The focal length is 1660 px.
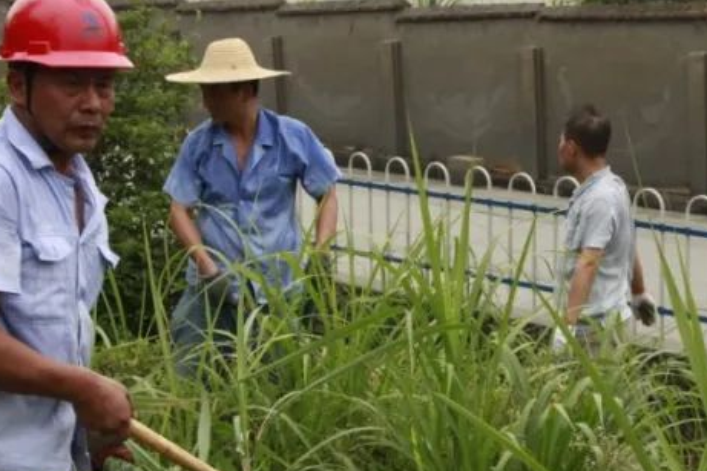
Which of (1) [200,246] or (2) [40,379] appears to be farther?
(1) [200,246]

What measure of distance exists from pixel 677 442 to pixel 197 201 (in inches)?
102

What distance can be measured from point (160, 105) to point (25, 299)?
4.52m

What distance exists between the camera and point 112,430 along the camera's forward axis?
126 inches

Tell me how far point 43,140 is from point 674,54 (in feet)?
37.8

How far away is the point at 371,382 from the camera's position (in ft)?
12.9

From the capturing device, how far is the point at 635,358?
398 cm

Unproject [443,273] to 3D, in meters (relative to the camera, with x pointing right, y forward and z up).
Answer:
(0.22, 4.02, -0.09)

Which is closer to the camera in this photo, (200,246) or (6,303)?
(6,303)

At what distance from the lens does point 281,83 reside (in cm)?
1889

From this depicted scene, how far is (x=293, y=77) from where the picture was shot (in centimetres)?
1892

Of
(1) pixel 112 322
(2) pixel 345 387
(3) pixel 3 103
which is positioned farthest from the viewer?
(3) pixel 3 103

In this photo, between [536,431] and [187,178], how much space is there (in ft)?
9.00

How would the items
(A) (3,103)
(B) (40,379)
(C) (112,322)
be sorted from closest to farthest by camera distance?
1. (B) (40,379)
2. (C) (112,322)
3. (A) (3,103)

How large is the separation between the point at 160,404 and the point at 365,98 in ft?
45.8

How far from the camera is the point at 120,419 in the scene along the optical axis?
10.5ft

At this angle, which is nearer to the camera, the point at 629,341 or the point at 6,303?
the point at 6,303

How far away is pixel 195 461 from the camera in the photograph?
10.8ft

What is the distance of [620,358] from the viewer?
3.68 m

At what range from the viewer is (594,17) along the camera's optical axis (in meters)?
15.1

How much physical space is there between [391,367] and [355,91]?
47.0 ft

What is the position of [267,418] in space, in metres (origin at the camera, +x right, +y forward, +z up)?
(-0.20, 3.81, -0.42)

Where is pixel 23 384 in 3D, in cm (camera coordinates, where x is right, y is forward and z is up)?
(-62, 314, -28)
